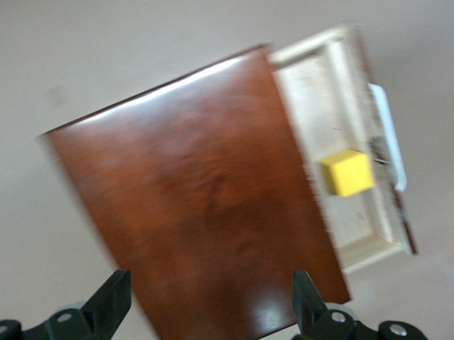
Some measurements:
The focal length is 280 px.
Gripper needs to face the yellow block at (347, 169). What's the shift across and up/down?
1: left: 6.8in, up: 1.9in 2: left: 6.8in, down: 1.9in 3: right: 6.8in, down: 1.9in 4: right: 6.8in, up: 1.9in
=> 4
